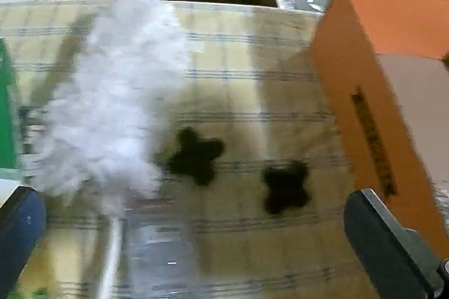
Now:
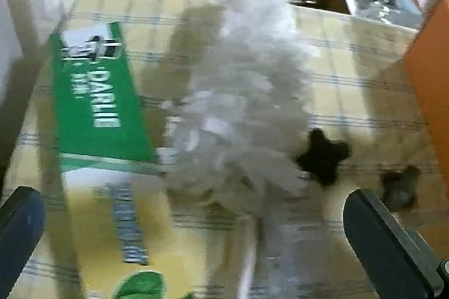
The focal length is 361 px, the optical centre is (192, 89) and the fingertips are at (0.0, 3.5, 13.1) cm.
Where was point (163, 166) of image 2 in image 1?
[27, 172]
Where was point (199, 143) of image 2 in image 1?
[54, 149]
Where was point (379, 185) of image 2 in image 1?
[263, 183]
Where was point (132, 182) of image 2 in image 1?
out of view
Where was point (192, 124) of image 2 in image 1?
[47, 132]
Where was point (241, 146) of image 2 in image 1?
[93, 150]
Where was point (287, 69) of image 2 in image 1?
[152, 70]
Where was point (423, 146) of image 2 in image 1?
[327, 137]
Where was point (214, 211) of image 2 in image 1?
[87, 212]
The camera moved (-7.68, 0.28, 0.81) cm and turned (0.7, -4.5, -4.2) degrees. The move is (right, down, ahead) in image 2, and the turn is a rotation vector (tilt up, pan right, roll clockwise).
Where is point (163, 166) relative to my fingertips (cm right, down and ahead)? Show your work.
Match in image 1: (27, 172)
Lens distortion: too large to triangulate
Estimated depth ≈ 21.2 cm
Right of the camera = (x - centre x) · depth / focal length = (163 - 192) · 21.2 / 361 = -1.7 cm
Down from the camera = (y - centre y) · depth / focal length = (166 - 89) · 21.2 / 361 = 4.5 cm
Offset = (right, down, depth) - fingertips = (-1.7, 4.5, 21.2) - (0.0, 3.5, 13.1) = (-1.7, 1.0, 8.1) cm
Between the fingers? no
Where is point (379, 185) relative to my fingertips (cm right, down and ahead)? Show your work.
Match in image 1: (263, 183)
Lens distortion: too large to triangulate
Estimated depth ≈ 25.7 cm
Right of the camera ≈ 15.1 cm
Down from the camera ≈ 7.8 cm
Offset = (right, down, depth) - fingertips = (15.1, 7.8, 25.7) - (0.0, 3.5, 13.1) = (15.1, 4.3, 12.6) cm
Between the fingers? no
